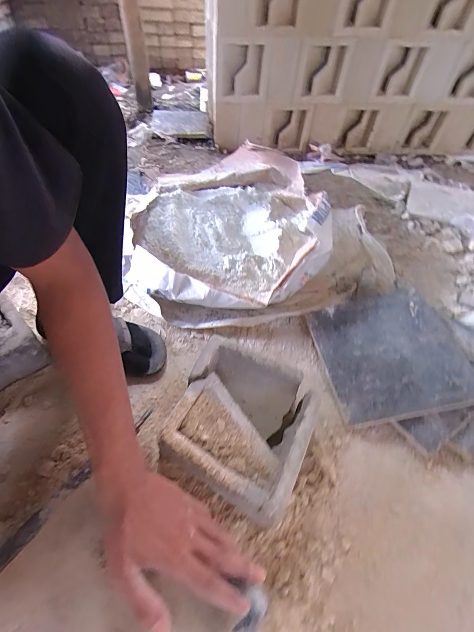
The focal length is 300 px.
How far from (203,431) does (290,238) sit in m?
0.613

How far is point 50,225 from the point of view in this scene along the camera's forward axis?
0.830 feet

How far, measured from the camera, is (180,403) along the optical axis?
1.466 ft

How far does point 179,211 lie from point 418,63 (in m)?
1.132

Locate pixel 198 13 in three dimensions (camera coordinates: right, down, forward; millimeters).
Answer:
(-204, -1588, 1544)

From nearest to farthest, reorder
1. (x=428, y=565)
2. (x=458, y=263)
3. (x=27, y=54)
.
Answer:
(x=27, y=54), (x=428, y=565), (x=458, y=263)

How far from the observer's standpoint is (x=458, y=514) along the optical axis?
48.9 centimetres

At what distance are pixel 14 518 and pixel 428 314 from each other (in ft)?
2.629

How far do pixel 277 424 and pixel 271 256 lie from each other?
440 mm

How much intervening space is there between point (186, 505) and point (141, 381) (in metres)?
0.272

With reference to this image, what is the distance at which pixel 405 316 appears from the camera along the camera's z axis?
637 millimetres

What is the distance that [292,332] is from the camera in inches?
27.60

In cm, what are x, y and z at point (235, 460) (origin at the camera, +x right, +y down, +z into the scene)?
(-0.2, 20.0, 42.9)

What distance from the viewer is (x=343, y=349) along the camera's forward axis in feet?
2.027

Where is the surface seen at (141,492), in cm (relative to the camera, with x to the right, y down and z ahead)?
(-9.8, 18.1, 31.2)

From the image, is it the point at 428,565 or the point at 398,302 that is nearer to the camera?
the point at 428,565

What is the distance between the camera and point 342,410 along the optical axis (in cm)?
56.3

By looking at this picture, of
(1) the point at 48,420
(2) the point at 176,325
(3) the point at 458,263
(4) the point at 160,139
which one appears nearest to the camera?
(1) the point at 48,420

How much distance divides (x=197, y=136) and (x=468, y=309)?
1.104 meters

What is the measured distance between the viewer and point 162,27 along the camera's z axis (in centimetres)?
167.7

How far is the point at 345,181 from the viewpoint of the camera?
113.6 cm

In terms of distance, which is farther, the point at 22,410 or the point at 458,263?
the point at 458,263

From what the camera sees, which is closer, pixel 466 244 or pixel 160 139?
pixel 466 244
